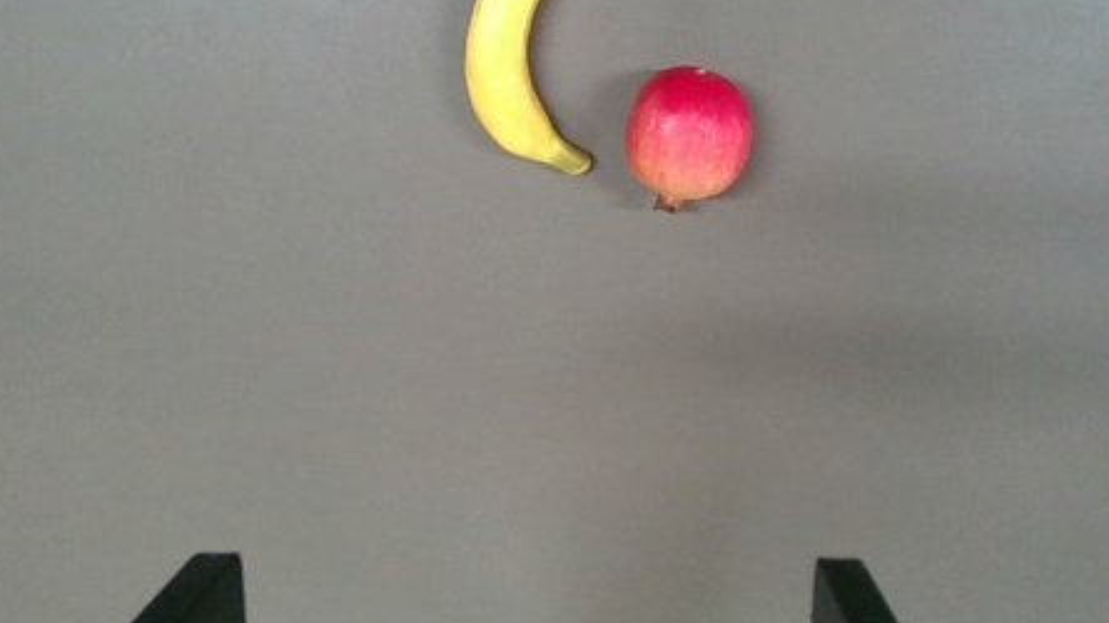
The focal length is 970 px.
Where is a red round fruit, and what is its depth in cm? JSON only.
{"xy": [689, 130], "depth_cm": 55.1}
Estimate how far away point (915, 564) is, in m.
0.676
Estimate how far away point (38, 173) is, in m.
0.637
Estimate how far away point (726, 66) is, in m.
0.610
